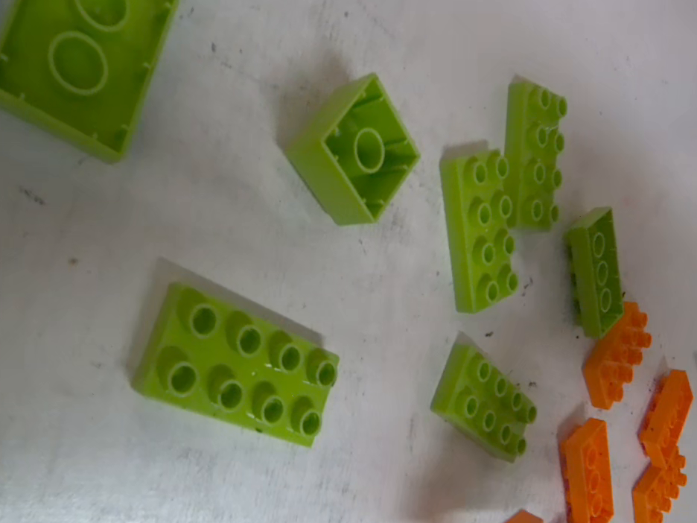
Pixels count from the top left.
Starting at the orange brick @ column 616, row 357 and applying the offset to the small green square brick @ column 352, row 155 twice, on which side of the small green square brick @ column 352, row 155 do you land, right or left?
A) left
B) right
A) left

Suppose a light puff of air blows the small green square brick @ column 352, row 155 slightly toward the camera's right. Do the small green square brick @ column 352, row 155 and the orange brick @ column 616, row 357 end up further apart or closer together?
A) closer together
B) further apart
A) closer together

